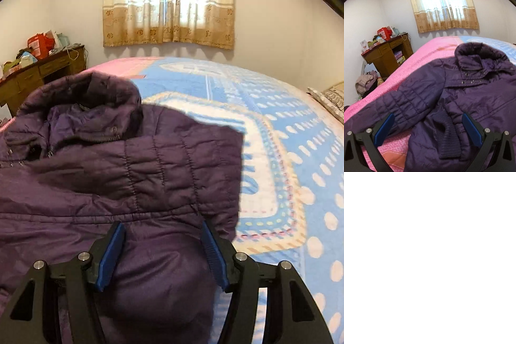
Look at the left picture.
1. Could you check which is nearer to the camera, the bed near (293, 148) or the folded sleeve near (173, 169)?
The folded sleeve.
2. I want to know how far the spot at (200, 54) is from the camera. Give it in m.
1.459 meters.
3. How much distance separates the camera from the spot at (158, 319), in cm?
7.4 centimeters.
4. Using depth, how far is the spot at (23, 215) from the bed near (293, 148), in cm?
39.8 centimeters.
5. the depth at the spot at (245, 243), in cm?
13.4 centimeters.
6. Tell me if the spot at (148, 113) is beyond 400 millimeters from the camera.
No.
